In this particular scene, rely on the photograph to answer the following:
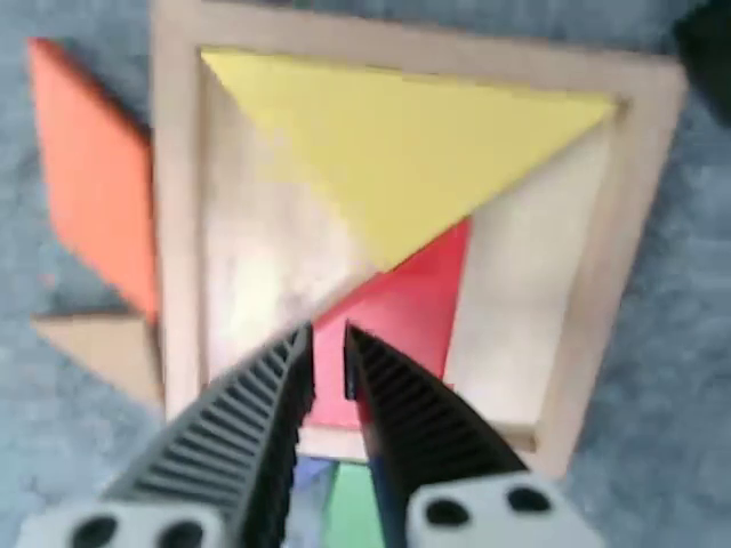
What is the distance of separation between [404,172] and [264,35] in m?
0.045

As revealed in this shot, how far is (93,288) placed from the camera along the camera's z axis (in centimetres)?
15.0

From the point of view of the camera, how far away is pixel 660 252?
0.140 meters

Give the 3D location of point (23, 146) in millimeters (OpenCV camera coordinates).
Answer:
(-89, -34, 135)

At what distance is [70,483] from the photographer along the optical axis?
17.7 cm

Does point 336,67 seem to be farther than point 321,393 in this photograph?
No

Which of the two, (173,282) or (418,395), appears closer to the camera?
(418,395)

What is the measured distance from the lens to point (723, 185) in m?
0.133

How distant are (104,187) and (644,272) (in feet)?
0.475

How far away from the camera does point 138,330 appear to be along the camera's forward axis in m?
0.144

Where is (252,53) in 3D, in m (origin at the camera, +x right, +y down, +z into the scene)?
(-0.025, -0.051, 0.119)

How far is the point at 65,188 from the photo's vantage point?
0.430 feet

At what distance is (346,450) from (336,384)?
0.024 metres

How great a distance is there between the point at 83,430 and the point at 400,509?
0.438ft

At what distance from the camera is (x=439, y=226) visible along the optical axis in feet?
0.428

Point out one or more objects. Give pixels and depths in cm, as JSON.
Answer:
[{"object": "tan triangle", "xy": [109, 349], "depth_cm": 14.7}, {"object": "red triangle", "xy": [400, 327], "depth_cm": 14.3}, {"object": "orange parallelogram", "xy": [97, 182], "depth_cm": 13.0}, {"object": "large yellow triangle", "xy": [400, 147], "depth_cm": 12.4}]

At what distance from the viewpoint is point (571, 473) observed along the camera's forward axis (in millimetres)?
168

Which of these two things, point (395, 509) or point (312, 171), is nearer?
point (395, 509)
